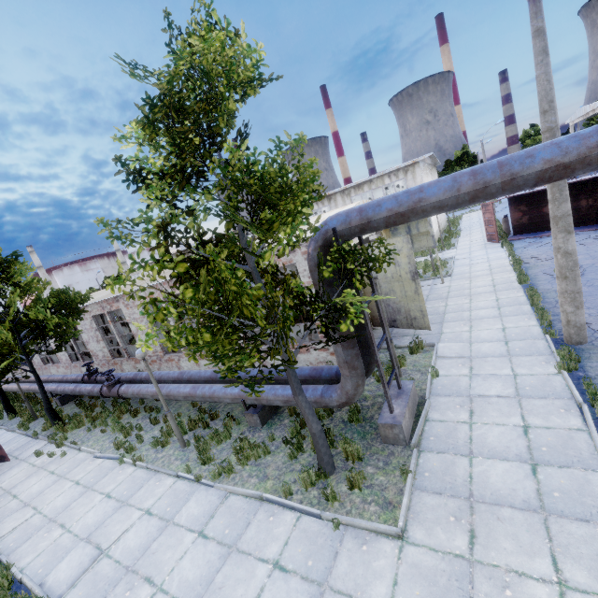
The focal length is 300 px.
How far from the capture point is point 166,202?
5660 millimetres

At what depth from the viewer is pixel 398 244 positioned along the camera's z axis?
37.2 feet

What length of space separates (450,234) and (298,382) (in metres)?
30.8

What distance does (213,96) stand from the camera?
4535mm

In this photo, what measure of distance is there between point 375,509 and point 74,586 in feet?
20.4

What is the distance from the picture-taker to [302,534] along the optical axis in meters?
5.57

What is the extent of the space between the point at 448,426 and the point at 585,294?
854 centimetres

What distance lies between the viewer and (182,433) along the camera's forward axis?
1013cm

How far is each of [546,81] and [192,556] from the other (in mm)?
12825

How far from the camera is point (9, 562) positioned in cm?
676

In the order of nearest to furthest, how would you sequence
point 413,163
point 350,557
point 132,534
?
1. point 350,557
2. point 132,534
3. point 413,163

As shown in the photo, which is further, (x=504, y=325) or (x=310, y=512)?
(x=504, y=325)

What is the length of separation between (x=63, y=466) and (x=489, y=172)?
15102 millimetres

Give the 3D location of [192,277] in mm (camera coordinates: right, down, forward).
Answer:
(-2077, -408, 5805)

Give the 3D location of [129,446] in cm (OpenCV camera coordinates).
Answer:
(-572, 496, 1009)

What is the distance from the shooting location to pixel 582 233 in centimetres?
1797

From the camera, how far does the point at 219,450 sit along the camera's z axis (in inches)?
345

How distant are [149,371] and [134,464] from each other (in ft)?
10.0

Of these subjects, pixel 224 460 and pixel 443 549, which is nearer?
pixel 443 549

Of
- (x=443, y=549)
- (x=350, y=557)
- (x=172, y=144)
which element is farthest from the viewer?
(x=350, y=557)

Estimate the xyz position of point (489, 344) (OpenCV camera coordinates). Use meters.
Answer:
(6.18, 1.47, 9.72)

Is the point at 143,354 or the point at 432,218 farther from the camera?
the point at 432,218

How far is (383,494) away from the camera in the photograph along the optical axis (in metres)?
5.83
